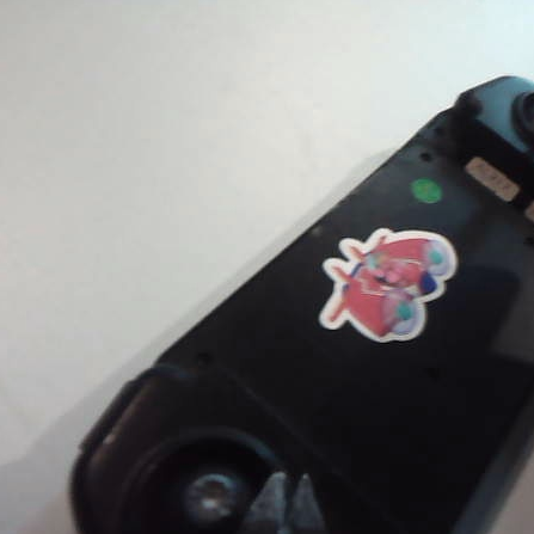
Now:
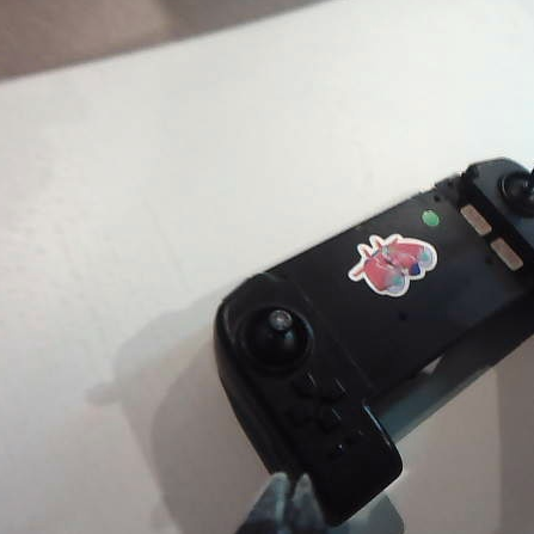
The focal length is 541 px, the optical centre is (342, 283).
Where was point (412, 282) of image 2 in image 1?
[429, 306]
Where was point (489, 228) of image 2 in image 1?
[515, 189]
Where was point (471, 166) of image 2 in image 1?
[463, 96]
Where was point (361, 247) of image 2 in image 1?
[330, 265]
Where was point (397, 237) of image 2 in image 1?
[383, 233]
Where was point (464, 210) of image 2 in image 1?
[470, 168]
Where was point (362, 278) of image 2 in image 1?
[346, 322]
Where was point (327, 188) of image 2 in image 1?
[246, 172]
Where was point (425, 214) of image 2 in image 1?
[416, 185]
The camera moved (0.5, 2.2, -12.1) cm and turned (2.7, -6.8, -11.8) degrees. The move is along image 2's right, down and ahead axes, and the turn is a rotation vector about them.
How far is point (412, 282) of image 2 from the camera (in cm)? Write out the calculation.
Same point in image 1: (429, 306)
Lens distortion: small
With the camera's turn undone = (429, 306) rotated by (-2.7, 6.8, 11.8) degrees = (487, 357)
Parallax in x = 487 − 412 = 75 px
Pixels from centre = 487 − 342 = 145 px
Depth = (focal length × move right − pixels from centre × move ahead) ÷ parallax = (541 × 0.5 − 145 × (-12.1)) ÷ 75 = (270.5 − (-1754.5)) ÷ 75 = 2025 ÷ 75 = 27.0 cm
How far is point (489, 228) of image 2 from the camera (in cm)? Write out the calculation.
Same point in image 1: (515, 189)
Lens distortion: small
With the camera's turn undone = (515, 189) rotated by (-2.7, 6.8, 11.8) degrees = (601, 257)
Parallax in x = 601 − 489 = 112 px
Pixels from centre = 601 − 342 = 259 px
Depth = (focal length × move right − pixels from centre × move ahead) ÷ parallax = (541 × 0.5 − 259 × (-12.1)) ÷ 112 = (270.5 − (-3133.9)) ÷ 112 = 3404.4 ÷ 112 = 30.4 cm
